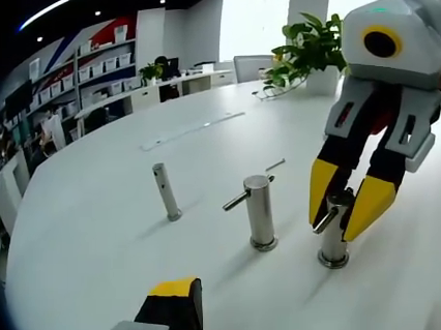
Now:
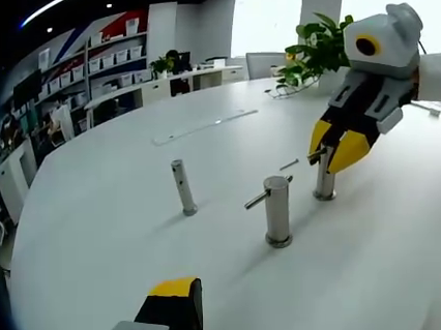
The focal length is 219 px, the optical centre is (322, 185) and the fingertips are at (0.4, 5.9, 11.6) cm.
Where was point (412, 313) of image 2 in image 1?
[410, 315]
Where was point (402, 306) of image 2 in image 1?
[398, 308]
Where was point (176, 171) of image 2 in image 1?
[158, 174]
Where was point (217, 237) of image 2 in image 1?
[201, 241]
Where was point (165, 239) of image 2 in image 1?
[149, 245]
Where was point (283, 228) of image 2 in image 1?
[266, 230]
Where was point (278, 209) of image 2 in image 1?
[259, 210]
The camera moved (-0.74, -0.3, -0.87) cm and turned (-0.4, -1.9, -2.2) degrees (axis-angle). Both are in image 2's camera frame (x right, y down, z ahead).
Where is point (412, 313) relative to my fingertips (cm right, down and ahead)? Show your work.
Same point in image 1: (410, 315)
Lens distortion: too large to triangulate
Depth by eye ≈ 14.4 cm
Right of the camera ≈ 7.3 cm
Down from the camera ≈ 10.4 cm
Offset = (right, down, depth) - fingertips = (7.3, 10.4, 14.4) - (0.4, 5.9, 11.6) = (6.9, 4.5, 2.8) cm
Between the fingers? no
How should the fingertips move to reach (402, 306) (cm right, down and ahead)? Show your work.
Same point in image 1: (398, 308)
Lens distortion: too large to triangulate
Depth by eye ≈ 15.0 cm
Right of the camera ≈ 6.5 cm
Down from the camera ≈ 9.8 cm
Offset = (right, down, depth) - fingertips = (6.5, 9.8, 15.0) - (0.4, 5.9, 11.6) = (6.1, 3.9, 3.4) cm
Between the fingers? no
